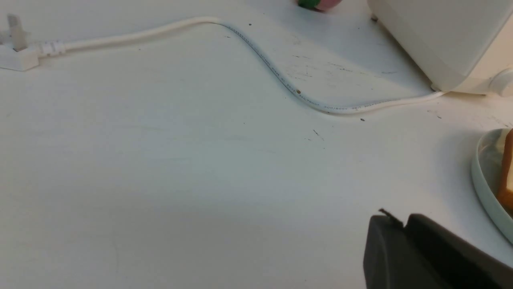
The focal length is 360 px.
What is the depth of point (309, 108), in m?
0.326
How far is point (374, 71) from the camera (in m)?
0.413
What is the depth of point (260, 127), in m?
0.288
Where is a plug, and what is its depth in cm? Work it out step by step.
Pixel: (18, 54)
Edge pixels: (19, 17), (19, 70)
Apparent span = 70 - 17 = 53 px
Actual span ~ 3.6 cm
Distance from the camera = focal length * actual span / apparent span = 360 * 3.6 / 53 = 24.5 cm
